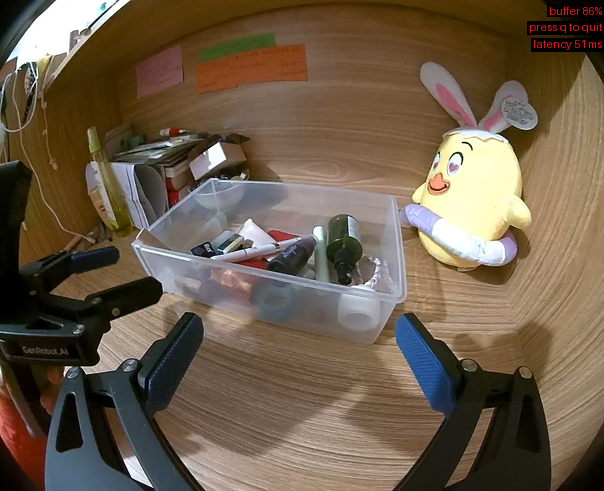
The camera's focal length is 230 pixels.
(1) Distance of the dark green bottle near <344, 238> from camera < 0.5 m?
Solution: yes
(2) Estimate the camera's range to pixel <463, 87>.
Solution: 0.207 m
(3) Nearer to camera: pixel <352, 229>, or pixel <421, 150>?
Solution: pixel <352, 229>
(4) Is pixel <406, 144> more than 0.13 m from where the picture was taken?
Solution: yes
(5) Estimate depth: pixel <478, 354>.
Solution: 0.165 m
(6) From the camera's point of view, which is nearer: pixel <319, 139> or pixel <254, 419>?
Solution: pixel <254, 419>
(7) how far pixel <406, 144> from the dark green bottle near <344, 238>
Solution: 0.199 m
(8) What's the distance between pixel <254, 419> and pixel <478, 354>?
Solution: 0.219 m
